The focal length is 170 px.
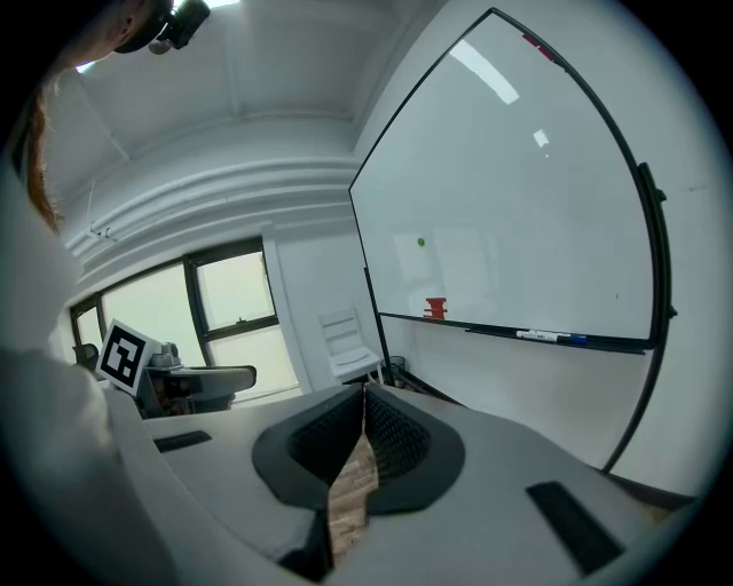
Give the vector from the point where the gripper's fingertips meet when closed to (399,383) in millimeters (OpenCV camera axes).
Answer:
(334, 787, 1422)

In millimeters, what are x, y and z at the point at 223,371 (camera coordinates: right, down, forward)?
(-161, 87, 157)

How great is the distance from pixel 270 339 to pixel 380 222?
1.60m

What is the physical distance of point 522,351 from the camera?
0.60 metres

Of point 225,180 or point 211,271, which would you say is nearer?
point 225,180

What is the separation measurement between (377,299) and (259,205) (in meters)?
1.46

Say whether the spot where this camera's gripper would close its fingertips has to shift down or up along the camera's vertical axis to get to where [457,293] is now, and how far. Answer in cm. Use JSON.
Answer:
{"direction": "up", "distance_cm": 6.0}

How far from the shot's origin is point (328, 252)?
1.66 m

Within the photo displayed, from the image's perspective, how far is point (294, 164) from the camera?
1060mm

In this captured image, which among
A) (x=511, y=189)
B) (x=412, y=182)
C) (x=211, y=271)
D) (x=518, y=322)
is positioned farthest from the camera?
(x=211, y=271)

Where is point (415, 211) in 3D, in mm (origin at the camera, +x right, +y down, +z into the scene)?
(200, -336, 635)

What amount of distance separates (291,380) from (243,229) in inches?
65.34

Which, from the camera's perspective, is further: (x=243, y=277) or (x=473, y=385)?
(x=243, y=277)

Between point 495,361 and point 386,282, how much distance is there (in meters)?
0.73

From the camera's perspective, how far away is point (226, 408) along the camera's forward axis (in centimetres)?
17.4

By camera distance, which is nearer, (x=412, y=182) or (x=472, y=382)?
(x=412, y=182)

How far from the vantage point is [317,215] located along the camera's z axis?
64.40 inches

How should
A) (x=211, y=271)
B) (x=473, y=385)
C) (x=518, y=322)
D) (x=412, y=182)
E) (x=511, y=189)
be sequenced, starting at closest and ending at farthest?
(x=511, y=189)
(x=518, y=322)
(x=412, y=182)
(x=473, y=385)
(x=211, y=271)

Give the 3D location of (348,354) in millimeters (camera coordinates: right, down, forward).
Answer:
(-149, 549, 1569)

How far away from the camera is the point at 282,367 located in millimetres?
1730

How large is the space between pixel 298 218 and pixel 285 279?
62.7cm

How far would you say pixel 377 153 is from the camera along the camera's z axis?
74.5 centimetres

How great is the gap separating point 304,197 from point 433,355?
73.02 inches

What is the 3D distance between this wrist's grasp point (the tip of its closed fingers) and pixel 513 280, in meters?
0.48

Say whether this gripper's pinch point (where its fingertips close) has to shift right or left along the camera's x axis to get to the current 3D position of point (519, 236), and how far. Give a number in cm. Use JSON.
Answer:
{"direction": "right", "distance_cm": 38.3}

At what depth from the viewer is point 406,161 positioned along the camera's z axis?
59.6cm

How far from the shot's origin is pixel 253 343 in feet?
5.35
